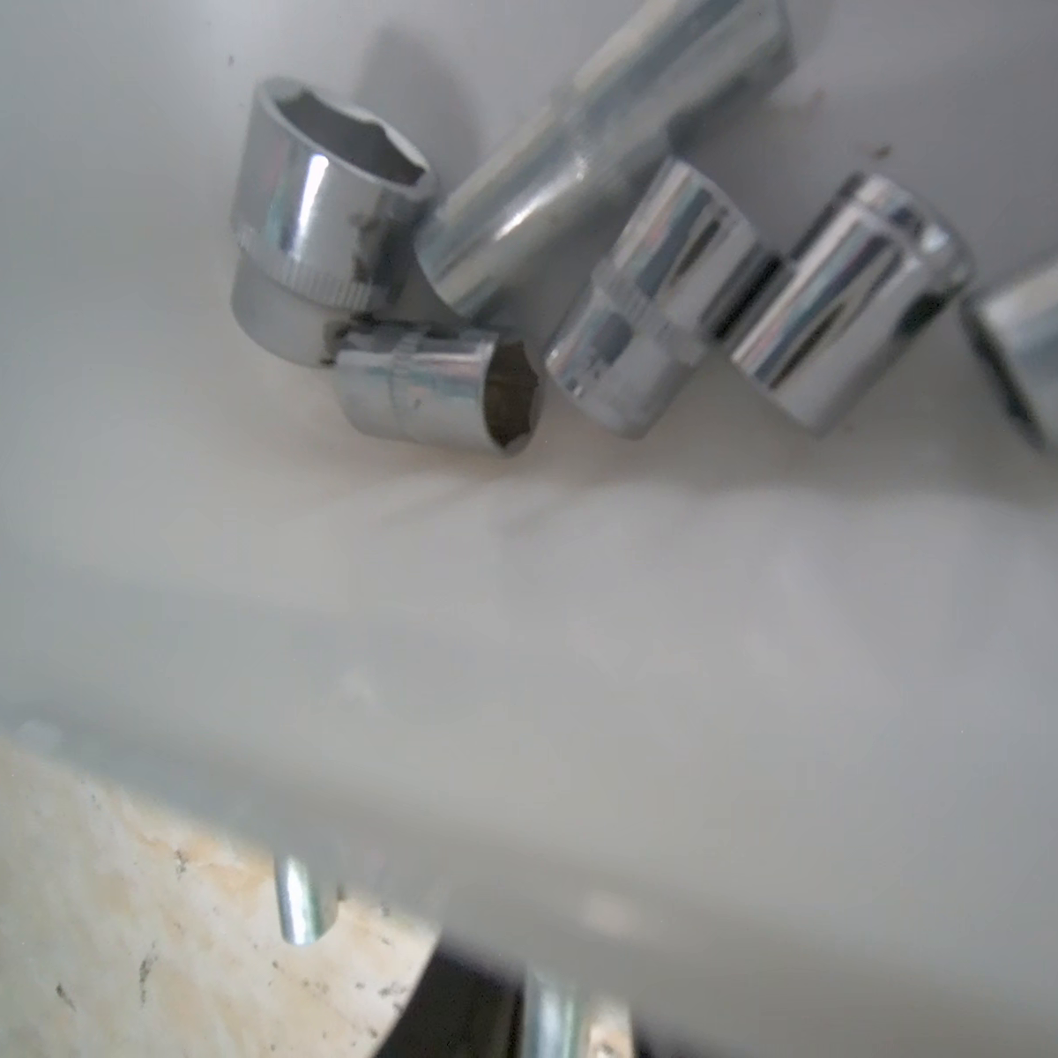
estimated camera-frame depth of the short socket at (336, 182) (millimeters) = 73
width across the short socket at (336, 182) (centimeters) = 2.4
